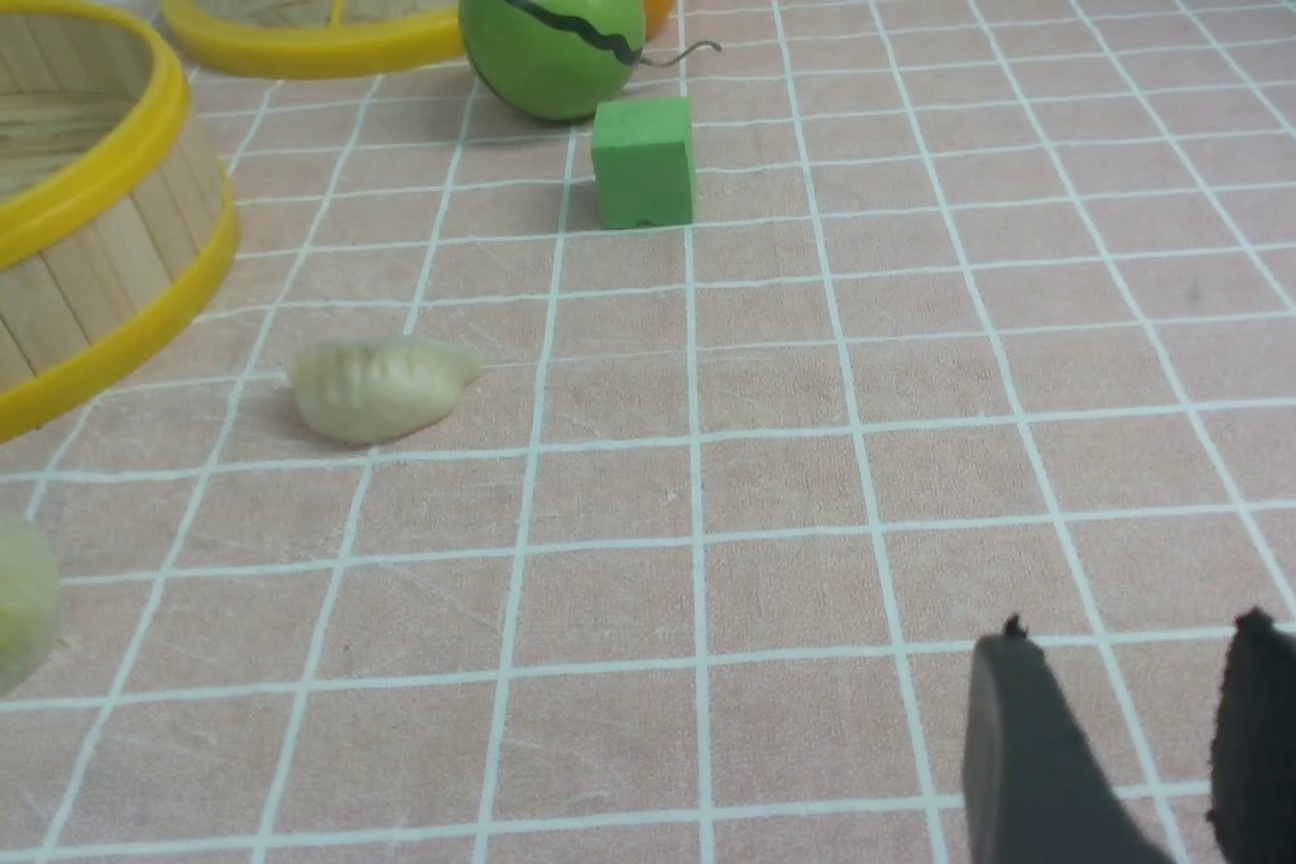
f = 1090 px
Q1. I'd like to know the width of the dumpling at (378, 385).
(A) 65 mm
(B) 32 mm
A1. (B) 32 mm

Q2. What's the overall length of the dumpling at (378, 385)?
(A) 54 mm
(B) 22 mm
(C) 86 mm
(D) 34 mm
A2. (A) 54 mm

Q3. Range to the steamer at (67, 277)?
(A) 228 mm
(B) 715 mm
(C) 488 mm
(D) 334 mm
A3. (D) 334 mm

